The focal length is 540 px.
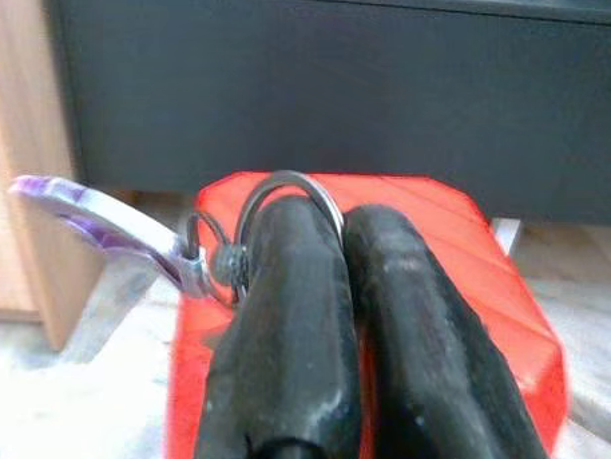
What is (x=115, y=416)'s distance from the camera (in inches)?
31.67

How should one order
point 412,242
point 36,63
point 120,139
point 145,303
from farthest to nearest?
point 145,303 → point 120,139 → point 36,63 → point 412,242

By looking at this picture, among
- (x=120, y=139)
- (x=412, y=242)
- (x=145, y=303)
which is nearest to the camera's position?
(x=412, y=242)

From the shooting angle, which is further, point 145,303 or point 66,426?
point 145,303

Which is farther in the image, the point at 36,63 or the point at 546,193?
the point at 546,193

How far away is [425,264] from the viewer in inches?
2.88

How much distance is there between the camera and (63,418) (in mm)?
795

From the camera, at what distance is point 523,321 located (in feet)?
1.320

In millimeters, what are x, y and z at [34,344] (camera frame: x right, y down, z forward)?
(-453, 190, 898)

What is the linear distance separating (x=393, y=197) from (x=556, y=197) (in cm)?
50.4

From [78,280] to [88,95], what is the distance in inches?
12.66

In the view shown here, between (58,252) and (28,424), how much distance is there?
0.252 m

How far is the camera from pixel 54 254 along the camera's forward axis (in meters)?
0.827

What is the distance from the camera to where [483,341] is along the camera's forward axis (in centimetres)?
6.5

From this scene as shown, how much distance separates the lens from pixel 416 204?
51.3 centimetres

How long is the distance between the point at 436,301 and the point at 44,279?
0.847 m

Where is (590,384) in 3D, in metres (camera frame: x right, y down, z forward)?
(0.482, 0.261, 0.938)

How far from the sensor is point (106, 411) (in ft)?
2.661

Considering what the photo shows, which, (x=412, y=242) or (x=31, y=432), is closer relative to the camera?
(x=412, y=242)

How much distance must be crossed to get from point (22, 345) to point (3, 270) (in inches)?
6.82

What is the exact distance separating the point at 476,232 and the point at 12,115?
58.1 cm

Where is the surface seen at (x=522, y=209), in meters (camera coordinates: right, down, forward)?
(0.362, -0.035, 0.914)

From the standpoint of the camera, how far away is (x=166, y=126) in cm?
83.3
